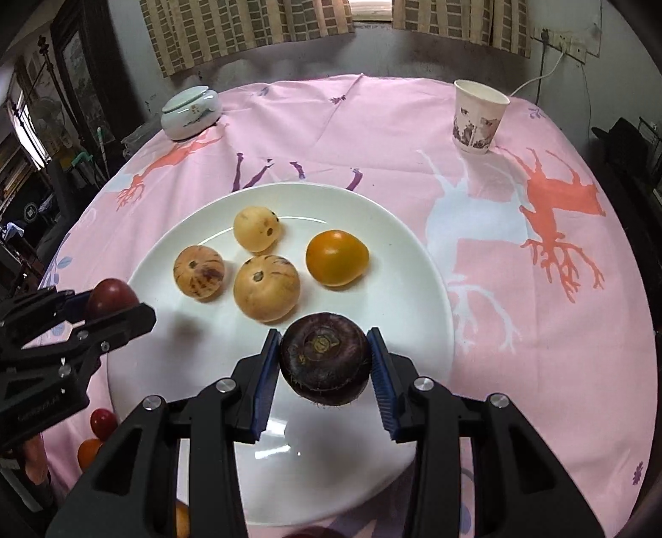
[request] Does the surface at (527, 222) lie farther from the camera than the surface at (262, 469)? Write 1 for yes and 0 for no.
[reply] 1
[request] Which of the surface at (268, 175) and the surface at (198, 358) is at the greater distance from the camera?
[reply] The surface at (268, 175)
[request] What distance separates the surface at (434, 157) from the camera?
[reply] 27.1 centimeters
